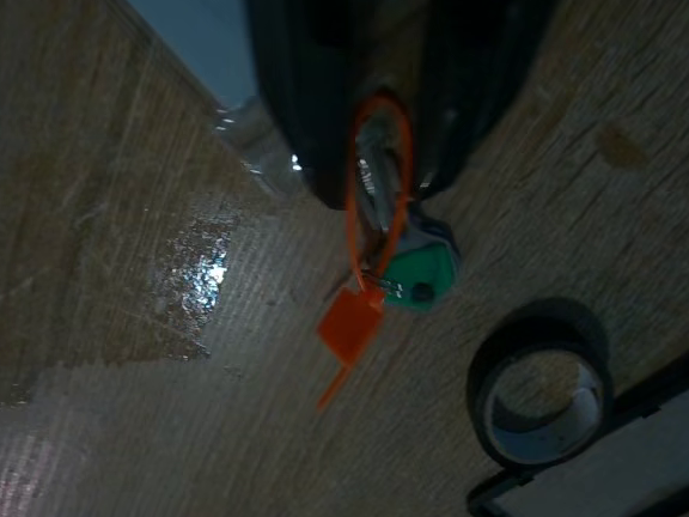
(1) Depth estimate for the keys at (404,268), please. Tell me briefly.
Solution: 13 centimeters from the camera.
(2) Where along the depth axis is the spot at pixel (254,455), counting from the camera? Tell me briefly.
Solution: Somewhere near 18 centimeters.
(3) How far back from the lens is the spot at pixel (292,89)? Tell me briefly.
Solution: About 8 centimeters from the camera.
